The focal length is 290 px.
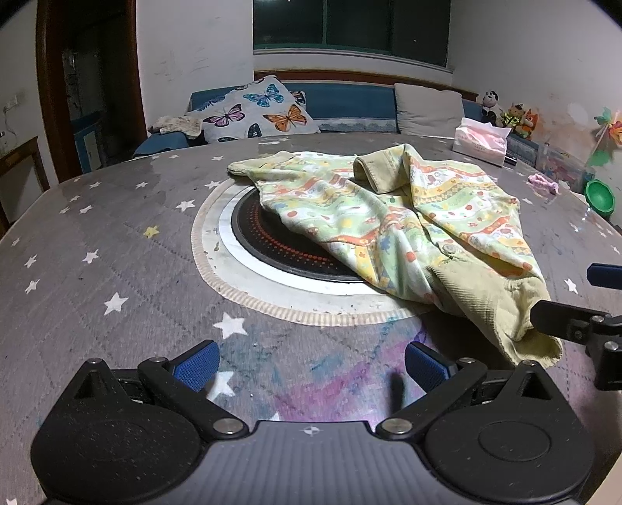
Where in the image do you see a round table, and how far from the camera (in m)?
[97,241], 0.270 m

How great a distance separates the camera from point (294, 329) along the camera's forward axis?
0.191 metres

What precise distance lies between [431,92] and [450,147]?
1.663 m

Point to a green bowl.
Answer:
(601, 196)

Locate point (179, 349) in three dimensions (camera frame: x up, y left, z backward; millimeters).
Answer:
(-51, 89, -173)

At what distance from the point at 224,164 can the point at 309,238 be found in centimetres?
25.6

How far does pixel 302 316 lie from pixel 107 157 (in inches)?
152.31

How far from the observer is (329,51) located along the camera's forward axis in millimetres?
2002

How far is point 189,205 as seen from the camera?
327 millimetres

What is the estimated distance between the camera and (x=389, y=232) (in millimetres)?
234

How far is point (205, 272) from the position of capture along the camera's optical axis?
9.19 inches

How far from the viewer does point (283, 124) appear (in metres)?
1.444

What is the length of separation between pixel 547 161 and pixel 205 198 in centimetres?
219.7

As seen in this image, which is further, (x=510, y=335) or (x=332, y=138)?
(x=332, y=138)

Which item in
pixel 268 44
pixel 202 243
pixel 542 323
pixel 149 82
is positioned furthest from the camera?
pixel 268 44

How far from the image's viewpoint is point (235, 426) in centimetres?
6.0

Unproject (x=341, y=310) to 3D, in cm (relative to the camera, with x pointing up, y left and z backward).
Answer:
(-2.7, -2.0, -20.7)

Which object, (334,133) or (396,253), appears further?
(334,133)

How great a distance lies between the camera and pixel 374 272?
23.0 centimetres

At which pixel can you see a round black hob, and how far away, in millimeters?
(272, 249), 266 millimeters
